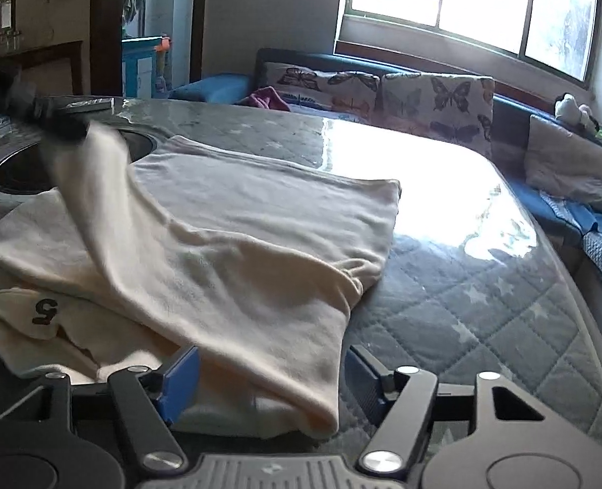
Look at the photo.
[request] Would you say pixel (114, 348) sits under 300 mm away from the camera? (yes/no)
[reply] Yes
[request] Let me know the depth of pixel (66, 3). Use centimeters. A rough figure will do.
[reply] About 179 cm
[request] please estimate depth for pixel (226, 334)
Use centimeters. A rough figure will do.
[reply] About 18 cm
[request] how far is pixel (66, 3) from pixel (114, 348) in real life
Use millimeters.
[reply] About 2779 mm
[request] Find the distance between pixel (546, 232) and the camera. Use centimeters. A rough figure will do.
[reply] About 136 cm
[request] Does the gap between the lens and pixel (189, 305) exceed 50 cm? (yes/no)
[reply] No
